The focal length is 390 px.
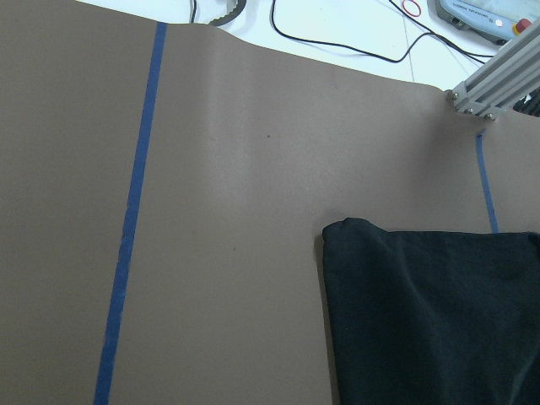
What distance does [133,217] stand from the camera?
1.090 feet

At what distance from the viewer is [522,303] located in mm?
419

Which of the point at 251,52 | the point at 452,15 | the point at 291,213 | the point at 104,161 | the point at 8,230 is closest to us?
the point at 8,230

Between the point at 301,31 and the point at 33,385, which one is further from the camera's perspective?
the point at 301,31

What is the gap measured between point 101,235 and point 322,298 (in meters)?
0.200

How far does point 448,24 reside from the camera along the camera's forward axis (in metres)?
0.756

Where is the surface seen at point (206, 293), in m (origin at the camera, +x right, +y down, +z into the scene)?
(-0.054, 0.074, 0.328)

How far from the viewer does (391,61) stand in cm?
66.9

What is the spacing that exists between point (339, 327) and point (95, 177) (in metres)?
0.250

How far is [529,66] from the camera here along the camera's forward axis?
42.3 centimetres

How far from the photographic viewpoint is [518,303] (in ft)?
1.371

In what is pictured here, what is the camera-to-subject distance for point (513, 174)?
0.495 meters

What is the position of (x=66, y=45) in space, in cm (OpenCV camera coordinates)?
(-19.3, -15.1, 37.0)

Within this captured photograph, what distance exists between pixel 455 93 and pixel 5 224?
507 millimetres

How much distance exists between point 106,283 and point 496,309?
37.8 centimetres

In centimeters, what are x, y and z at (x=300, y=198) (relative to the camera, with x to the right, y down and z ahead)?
(3.0, -0.6, 39.0)

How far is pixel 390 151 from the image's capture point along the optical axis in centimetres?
44.7

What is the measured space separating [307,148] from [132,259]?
20.6 centimetres

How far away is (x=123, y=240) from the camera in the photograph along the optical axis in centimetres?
32.3

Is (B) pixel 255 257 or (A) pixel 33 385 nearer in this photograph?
(A) pixel 33 385

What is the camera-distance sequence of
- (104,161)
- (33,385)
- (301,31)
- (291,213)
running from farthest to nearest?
(301,31), (291,213), (104,161), (33,385)

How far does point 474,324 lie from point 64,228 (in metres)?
0.390

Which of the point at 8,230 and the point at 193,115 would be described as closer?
the point at 8,230
